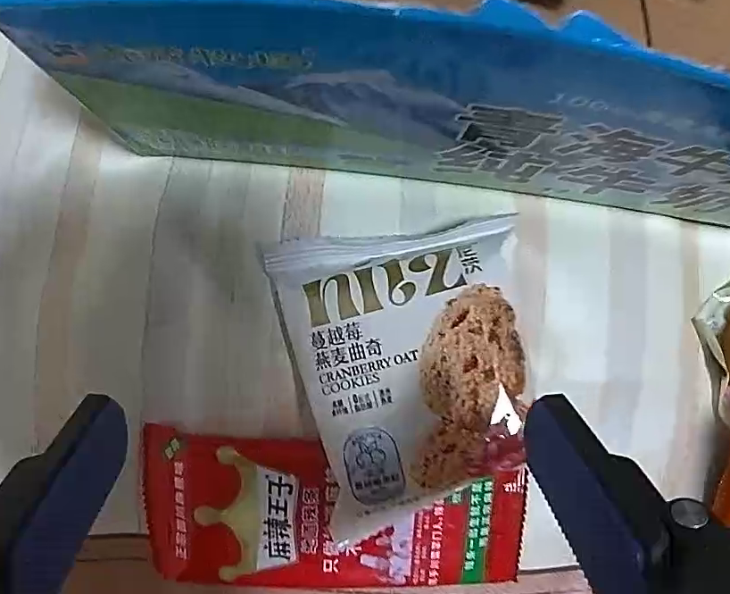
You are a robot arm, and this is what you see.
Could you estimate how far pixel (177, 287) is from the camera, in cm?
17.7 centimetres.

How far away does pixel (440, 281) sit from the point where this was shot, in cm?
18.5 centimetres.

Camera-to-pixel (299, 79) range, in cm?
10.5 centimetres.

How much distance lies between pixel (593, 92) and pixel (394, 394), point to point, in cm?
11.8 centimetres.

